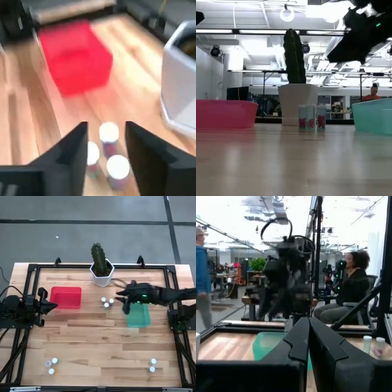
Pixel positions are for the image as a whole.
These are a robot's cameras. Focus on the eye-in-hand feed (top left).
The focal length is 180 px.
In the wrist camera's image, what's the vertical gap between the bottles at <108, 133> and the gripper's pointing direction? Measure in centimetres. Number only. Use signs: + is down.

+7.1

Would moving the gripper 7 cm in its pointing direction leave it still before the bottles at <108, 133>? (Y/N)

Y

